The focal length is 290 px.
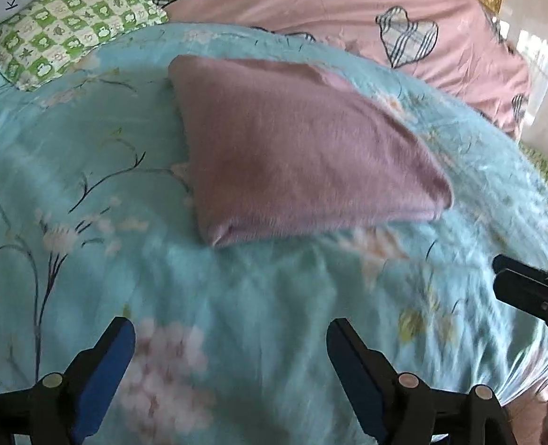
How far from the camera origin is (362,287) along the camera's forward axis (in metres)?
0.19

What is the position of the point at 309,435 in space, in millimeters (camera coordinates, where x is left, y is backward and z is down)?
(-22, -118, 106)

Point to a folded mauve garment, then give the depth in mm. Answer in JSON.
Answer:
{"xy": [302, 152], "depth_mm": 203}

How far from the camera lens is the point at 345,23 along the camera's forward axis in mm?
581

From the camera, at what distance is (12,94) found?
0.28 metres

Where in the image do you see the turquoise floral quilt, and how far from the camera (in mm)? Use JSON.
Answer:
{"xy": [47, 208], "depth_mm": 158}

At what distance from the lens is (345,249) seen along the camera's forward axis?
207mm

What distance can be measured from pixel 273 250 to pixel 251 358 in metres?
0.07

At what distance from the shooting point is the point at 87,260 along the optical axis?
14.5cm

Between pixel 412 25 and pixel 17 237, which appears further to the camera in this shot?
pixel 412 25

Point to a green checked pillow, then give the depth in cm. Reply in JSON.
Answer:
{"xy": [71, 24], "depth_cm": 33.9}

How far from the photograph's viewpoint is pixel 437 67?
67.6cm

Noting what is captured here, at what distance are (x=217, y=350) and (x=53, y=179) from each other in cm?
18.0

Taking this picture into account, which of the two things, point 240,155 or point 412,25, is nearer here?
point 240,155

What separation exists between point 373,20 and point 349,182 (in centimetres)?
64.2

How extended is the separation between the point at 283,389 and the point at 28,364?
5.36 inches

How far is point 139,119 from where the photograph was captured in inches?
10.80

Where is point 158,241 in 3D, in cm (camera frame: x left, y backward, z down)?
(7.1, -17.1, 1.1)

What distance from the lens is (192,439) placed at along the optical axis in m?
0.10

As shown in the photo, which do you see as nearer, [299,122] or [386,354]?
[386,354]
